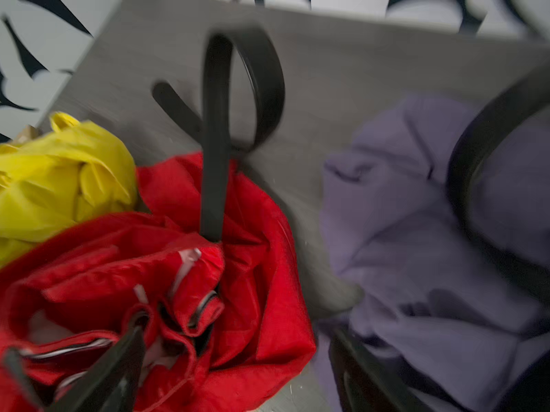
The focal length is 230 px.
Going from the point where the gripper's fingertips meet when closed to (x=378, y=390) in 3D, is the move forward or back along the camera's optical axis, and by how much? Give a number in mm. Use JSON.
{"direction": "back", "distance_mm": 20}

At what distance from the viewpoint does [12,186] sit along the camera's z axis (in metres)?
0.27

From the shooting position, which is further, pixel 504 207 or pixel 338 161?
pixel 338 161

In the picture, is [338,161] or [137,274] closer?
[137,274]

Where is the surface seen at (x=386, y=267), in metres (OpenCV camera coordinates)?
(0.094, 0.050, 0.216)

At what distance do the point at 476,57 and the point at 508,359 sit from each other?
0.30 metres

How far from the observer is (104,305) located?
0.17 meters

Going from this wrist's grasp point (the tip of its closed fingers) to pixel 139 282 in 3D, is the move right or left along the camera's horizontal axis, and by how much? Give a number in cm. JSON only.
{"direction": "left", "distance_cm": 10.5}

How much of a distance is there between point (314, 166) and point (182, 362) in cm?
25.3

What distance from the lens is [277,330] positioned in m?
0.23

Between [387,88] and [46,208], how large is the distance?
1.560 feet

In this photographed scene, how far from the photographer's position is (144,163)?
38.0 centimetres

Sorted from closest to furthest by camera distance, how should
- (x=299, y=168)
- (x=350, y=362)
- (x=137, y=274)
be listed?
1. (x=350, y=362)
2. (x=137, y=274)
3. (x=299, y=168)

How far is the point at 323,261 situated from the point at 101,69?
62.2 centimetres

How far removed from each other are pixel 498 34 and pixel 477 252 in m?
0.27

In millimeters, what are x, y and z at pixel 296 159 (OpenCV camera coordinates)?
(26, -59, 322)

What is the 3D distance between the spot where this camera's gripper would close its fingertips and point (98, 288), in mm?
150

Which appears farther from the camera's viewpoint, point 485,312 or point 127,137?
point 127,137

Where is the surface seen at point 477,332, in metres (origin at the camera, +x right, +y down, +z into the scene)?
(0.149, 0.089, 0.197)

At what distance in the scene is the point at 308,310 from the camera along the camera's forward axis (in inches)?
10.50

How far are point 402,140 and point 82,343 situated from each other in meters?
0.30

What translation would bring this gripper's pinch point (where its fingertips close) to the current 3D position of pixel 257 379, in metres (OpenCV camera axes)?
(-0.003, 0.095, 0.114)

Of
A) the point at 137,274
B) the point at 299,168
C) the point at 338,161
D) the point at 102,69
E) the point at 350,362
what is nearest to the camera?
the point at 350,362

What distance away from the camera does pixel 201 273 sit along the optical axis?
208mm

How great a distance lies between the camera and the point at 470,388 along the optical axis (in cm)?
19.1

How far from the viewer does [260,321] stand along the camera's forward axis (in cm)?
23.7

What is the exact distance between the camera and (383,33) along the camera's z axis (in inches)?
13.85
